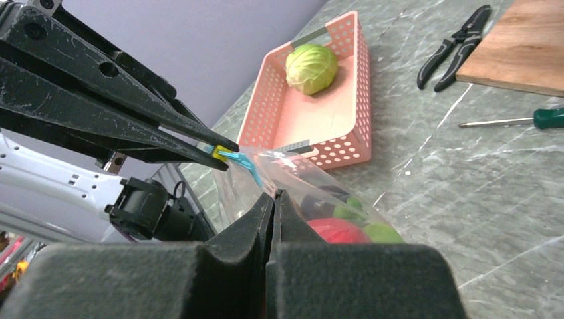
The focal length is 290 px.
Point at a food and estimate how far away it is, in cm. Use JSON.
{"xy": [312, 66], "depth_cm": 51.3}
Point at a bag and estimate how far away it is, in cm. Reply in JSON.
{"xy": [265, 171], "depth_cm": 16.7}
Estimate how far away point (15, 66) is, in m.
0.135
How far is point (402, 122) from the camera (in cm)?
41.9
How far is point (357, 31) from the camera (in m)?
0.471
